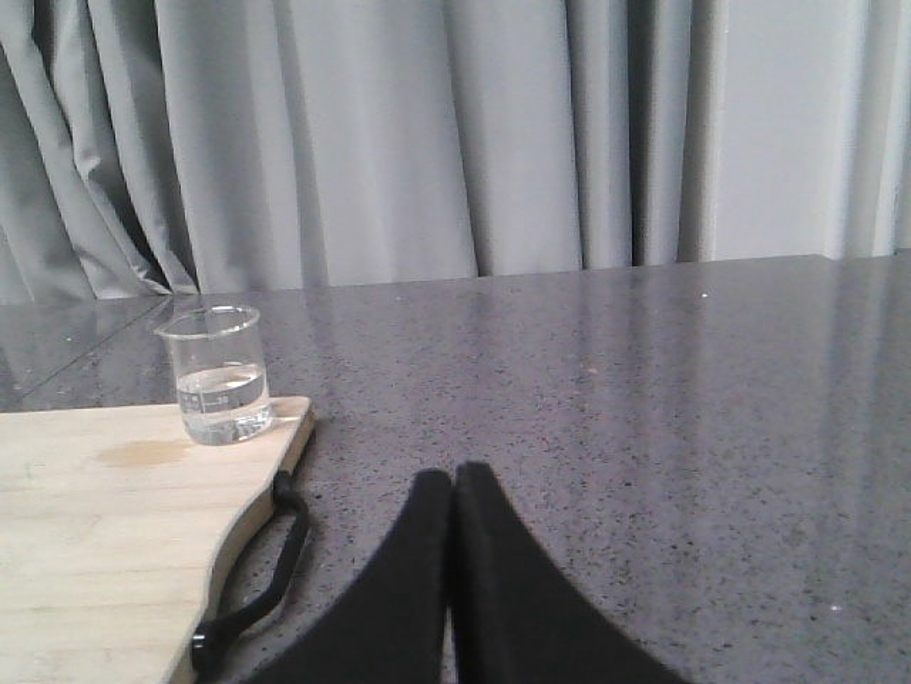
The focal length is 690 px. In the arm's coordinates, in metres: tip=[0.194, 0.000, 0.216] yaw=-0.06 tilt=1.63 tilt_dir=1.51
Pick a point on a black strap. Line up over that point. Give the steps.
Black strap: at (295, 547)
Spot straight below the gripper: below the picture
Gap right in the picture ≈ -0.072 m
Gap up in the picture ≈ 0.140 m
Picture right, in the arm's axes = (cos(yaw), sin(yaw)) = (cos(-0.06), sin(-0.06)) = (0.998, -0.060)
Picture up, in the arm's axes = (-sin(yaw), cos(yaw)) = (0.060, 0.998)
Move = gap right × picture right + gap up × picture up = -0.072 × (0.998, -0.060) + 0.140 × (0.060, 0.998) = (-0.063, 0.144) m
Target = tip + move = (0.194, 0.000) + (-0.063, 0.144) = (0.131, 0.144) m
Length of the move = √((-0.063)² + 0.144²) = 0.157 m
Lined up before moving (within 0.02 m)? 0.157 ≥ 0.02, so no
